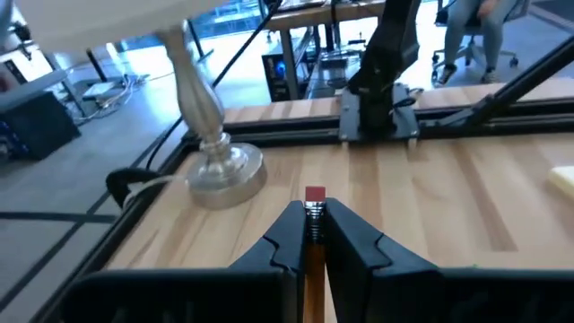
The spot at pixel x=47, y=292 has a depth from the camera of 54 inches.
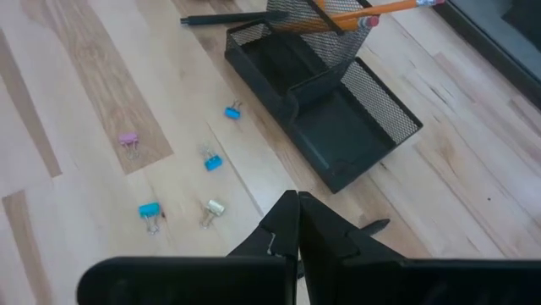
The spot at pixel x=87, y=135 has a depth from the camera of 10 inches.
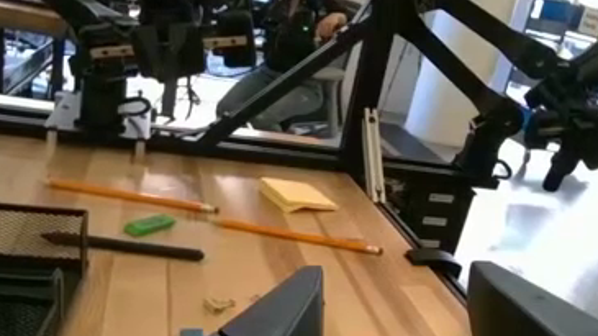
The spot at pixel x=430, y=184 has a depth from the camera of 34 inches.
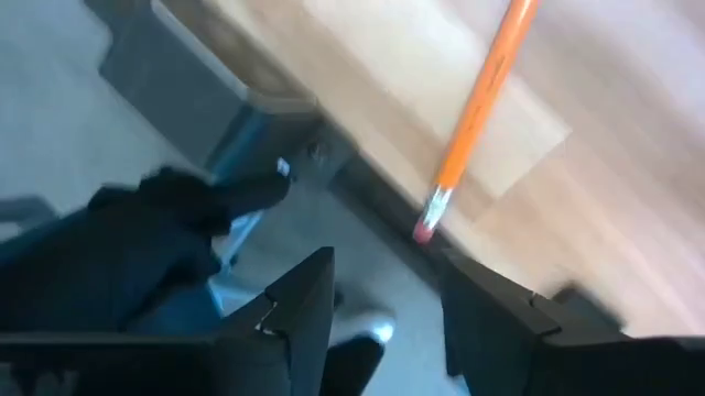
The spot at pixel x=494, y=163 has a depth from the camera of 5 inches.
